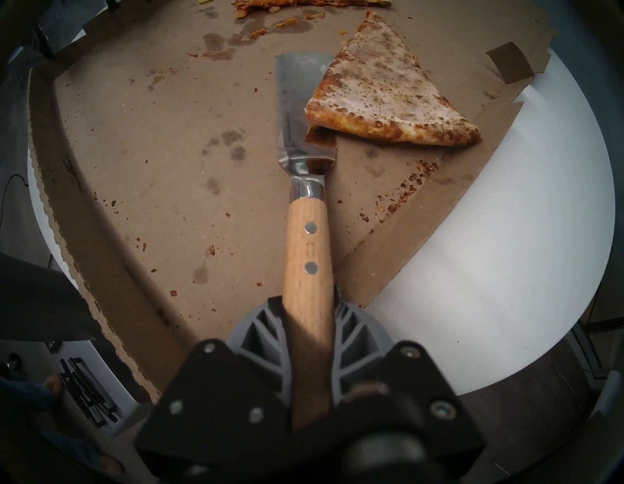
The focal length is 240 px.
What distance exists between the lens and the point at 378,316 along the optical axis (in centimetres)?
14.5

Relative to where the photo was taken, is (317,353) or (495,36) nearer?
(317,353)

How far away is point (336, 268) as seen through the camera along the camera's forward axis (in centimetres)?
15.1

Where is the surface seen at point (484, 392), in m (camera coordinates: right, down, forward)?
(0.707, 0.627, 0.788)

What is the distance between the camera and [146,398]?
0.477 meters

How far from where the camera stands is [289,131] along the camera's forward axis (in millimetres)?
169

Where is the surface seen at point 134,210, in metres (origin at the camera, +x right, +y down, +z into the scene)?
(-0.123, -0.019, 0.156)

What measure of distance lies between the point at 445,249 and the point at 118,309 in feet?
0.665

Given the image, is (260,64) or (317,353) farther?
(260,64)

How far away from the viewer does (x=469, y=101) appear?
0.207 meters

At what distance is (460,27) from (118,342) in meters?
0.478

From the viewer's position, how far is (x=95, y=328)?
1.239ft

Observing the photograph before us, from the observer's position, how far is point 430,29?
0.246 metres

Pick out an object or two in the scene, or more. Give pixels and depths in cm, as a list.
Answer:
- pizza slice [381,91]: 17.8 cm
- spatula [297,111]: 17.7 cm

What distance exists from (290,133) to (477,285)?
17.2 cm

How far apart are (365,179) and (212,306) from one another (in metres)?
0.135

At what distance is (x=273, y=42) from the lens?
0.705ft

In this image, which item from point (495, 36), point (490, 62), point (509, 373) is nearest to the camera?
point (509, 373)
